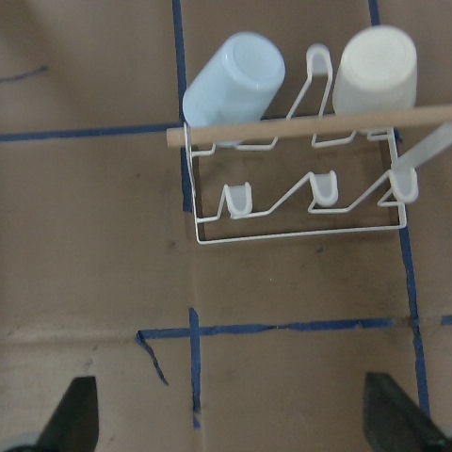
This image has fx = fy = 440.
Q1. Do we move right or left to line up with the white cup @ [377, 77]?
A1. For alignment with the white cup @ [377, 77], the direction of travel is right.

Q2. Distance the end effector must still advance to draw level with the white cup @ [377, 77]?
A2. The forward offset of the white cup @ [377, 77] from the gripper's fingertips along the gripper's pointing direction is 215mm.

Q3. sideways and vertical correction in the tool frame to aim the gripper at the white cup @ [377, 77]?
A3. In gripper coordinates, pointing the fingers straight at the white cup @ [377, 77] calls for a shift of 135mm right and 156mm up.

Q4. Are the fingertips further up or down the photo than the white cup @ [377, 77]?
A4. In the photo, the fingertips appear further down.

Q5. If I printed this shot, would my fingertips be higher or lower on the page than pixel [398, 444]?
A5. In the shot, the fingertips appear higher than pixel [398, 444].

